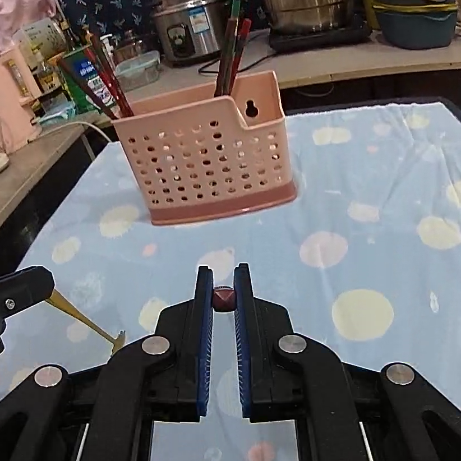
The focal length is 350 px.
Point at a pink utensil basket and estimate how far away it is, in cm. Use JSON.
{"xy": [205, 157], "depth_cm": 37.7}
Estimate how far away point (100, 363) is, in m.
0.285
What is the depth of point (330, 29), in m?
0.822
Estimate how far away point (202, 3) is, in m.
0.909
